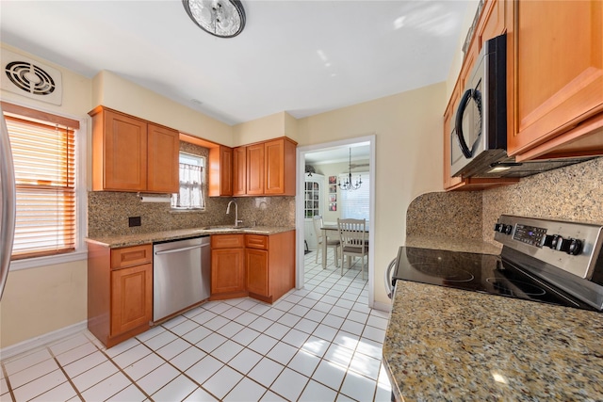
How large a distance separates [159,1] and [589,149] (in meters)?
2.20

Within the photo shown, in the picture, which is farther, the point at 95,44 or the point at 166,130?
the point at 166,130

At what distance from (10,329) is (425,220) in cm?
374

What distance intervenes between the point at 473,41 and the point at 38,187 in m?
3.36

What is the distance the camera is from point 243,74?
6.81 ft

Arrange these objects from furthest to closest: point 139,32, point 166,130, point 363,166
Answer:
1. point 363,166
2. point 166,130
3. point 139,32

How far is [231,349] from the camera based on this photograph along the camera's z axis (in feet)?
5.69

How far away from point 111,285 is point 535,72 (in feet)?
9.08

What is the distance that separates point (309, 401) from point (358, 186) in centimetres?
467

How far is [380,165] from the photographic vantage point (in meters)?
2.46

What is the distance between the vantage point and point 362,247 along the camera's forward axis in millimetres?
3445

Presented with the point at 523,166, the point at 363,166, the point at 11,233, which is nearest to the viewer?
the point at 11,233

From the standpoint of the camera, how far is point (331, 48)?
5.65ft

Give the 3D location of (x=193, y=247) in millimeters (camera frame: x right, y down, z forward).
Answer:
(-1229, 526, 2373)

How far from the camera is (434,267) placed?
110cm

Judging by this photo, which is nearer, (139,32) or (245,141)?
(139,32)

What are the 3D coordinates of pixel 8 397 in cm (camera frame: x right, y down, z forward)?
(-184, 124, 131)

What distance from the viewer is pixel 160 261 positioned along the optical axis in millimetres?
2088

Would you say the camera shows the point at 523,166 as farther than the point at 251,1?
No

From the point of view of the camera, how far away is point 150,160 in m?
2.32

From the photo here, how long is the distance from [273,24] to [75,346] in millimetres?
3066

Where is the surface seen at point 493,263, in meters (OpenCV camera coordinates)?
(1.07, 0.35, 1.16)

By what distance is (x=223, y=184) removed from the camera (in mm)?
3184
